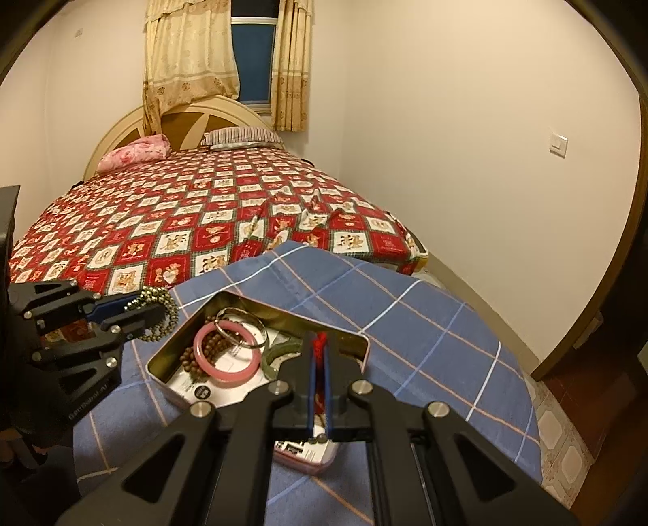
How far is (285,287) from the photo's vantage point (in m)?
0.384

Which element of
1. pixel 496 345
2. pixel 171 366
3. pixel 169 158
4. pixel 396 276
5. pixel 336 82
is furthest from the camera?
pixel 336 82

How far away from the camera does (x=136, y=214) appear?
609mm

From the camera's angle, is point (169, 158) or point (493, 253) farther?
point (169, 158)

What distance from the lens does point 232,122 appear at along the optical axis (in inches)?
70.46

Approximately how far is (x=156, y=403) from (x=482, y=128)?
160.2 cm

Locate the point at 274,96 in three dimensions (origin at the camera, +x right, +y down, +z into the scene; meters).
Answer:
(-0.374, -1.612, 1.773)

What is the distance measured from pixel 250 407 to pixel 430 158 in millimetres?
1700

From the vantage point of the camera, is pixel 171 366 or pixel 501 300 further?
pixel 501 300

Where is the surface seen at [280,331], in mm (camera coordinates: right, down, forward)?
(-47, 73, 316)

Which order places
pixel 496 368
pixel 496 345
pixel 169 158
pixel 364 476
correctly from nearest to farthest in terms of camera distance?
pixel 364 476 → pixel 496 368 → pixel 496 345 → pixel 169 158

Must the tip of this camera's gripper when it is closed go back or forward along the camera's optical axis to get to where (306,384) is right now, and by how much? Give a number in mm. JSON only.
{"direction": "back", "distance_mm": 46}

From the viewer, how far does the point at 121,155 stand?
1.231 m

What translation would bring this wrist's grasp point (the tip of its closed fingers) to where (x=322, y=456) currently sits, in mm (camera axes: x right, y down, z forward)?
(5, 132, 57)

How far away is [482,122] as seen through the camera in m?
0.921

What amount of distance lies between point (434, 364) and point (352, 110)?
2434 millimetres

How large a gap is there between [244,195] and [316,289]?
1.724ft

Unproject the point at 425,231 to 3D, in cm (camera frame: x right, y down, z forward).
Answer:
(74.9, -30.6, 156.6)

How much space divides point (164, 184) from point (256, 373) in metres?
1.009

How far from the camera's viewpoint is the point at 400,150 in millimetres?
1591

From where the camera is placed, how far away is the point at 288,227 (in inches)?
20.61

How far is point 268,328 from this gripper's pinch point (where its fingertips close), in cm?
20.4

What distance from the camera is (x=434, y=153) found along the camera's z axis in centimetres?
131.3

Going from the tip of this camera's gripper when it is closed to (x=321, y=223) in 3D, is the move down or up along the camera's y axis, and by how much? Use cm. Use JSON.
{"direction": "up", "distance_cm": 15.6}

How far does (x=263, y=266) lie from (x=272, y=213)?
0.229m

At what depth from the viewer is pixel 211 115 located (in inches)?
66.64

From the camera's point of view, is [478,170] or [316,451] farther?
[478,170]
